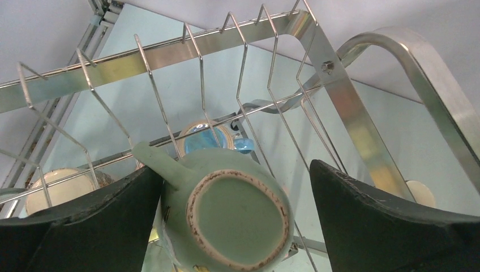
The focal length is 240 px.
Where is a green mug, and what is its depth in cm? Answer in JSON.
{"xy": [224, 226], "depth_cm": 10.9}
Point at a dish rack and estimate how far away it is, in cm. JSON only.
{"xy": [39, 88], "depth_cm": 14.8}
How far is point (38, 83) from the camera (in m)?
0.145
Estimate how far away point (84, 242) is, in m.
0.069
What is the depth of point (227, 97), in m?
0.562
